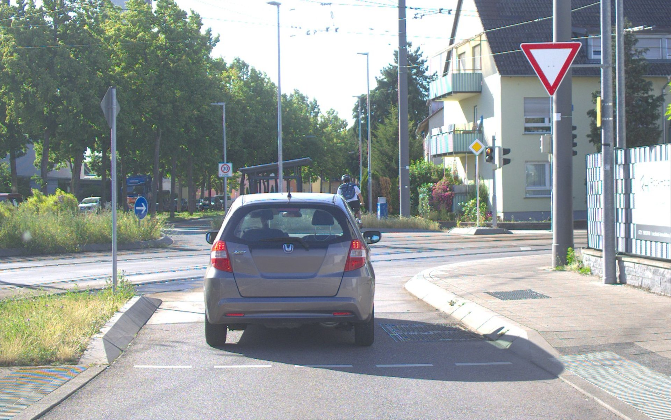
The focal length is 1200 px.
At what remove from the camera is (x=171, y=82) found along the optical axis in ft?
220

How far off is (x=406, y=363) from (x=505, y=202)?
43.0 meters

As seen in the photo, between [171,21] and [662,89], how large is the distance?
30.3 metres

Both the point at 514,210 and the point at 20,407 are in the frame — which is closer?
the point at 20,407

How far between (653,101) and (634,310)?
3648 centimetres

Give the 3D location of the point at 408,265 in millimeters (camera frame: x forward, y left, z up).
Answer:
(24504, -1540, -1216)

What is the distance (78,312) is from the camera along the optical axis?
42.9 ft

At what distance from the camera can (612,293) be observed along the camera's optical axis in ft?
51.3

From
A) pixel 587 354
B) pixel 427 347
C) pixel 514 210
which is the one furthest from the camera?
pixel 514 210

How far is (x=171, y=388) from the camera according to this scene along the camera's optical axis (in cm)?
951

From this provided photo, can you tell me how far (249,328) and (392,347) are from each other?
1.68 meters

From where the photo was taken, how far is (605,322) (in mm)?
12596

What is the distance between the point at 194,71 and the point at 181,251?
4157 cm

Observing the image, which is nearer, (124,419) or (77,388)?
(124,419)

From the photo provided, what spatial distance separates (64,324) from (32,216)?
1903 cm

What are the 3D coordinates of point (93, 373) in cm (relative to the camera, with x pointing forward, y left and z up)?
(1015, 203, -141)

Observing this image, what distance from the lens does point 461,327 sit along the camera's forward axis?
1383cm

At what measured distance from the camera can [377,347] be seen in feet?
37.4

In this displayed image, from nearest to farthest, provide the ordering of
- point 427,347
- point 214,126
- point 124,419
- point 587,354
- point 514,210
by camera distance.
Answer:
point 124,419 → point 587,354 → point 427,347 → point 514,210 → point 214,126

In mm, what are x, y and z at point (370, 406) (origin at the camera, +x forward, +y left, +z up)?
(8792, -274, -1463)

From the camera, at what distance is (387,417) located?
27.5ft

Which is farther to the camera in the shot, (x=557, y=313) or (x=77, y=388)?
(x=557, y=313)

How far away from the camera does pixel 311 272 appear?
10.9 m
